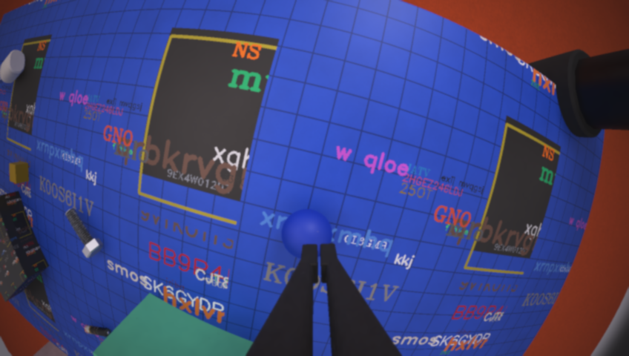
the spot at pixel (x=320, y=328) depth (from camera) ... 0.184 m
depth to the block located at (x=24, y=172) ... 0.154 m
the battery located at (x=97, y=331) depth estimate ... 0.179 m
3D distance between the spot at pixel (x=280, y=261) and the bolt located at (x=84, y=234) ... 0.179 m
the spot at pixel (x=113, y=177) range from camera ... 0.165 m
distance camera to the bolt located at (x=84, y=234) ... 0.159 m
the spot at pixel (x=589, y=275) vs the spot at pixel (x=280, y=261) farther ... the spot at pixel (x=589, y=275)
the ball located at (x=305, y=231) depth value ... 0.141 m
